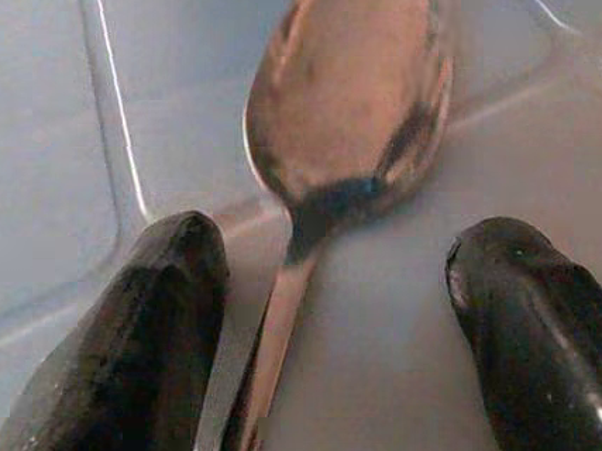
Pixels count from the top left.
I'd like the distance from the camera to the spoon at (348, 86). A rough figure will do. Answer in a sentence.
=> The spoon at (348, 86) is at a depth of 11 cm.
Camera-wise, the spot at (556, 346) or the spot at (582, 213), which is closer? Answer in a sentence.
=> Measured from the camera, the closer of the spot at (556, 346) and the spot at (582, 213) is the spot at (556, 346).
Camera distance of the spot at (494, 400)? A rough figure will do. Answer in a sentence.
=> In camera coordinates, the spot at (494, 400) has a depth of 9 cm.
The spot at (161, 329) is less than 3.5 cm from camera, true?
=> No.
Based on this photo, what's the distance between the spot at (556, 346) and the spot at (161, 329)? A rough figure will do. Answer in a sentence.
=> The 3D distance between the spot at (556, 346) and the spot at (161, 329) comes to 5 cm.
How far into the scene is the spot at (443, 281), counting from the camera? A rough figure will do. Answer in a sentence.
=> The range from the camera to the spot at (443, 281) is 10 cm.
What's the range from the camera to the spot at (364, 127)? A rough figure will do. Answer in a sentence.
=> Seen from the camera, the spot at (364, 127) lies at a depth of 11 cm.
